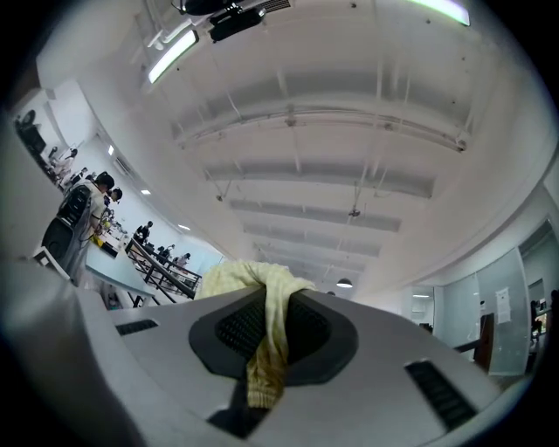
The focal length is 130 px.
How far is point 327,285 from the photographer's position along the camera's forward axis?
592.0cm

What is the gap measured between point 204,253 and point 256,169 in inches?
158.96

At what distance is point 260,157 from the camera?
8.947ft

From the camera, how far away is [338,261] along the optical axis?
193.18 inches

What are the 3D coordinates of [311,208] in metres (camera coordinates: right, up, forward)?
(0.879, 0.379, 3.636)

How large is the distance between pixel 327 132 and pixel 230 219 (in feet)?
13.89

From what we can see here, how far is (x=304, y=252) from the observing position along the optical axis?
5.25m

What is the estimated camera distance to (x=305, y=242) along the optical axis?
4712 millimetres

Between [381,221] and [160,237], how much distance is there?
22.827ft

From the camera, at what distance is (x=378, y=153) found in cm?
177.8

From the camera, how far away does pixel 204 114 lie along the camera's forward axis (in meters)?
2.00

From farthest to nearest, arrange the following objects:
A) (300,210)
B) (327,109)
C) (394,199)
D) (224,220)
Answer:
(224,220) > (300,210) > (394,199) > (327,109)

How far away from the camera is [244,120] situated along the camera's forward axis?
194.3cm

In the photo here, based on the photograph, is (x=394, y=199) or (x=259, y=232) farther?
(x=259, y=232)

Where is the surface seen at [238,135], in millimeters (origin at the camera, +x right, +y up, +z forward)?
(-857, 1757, 2357)

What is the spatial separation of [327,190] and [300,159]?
926 millimetres

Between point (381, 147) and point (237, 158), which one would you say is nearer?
point (381, 147)
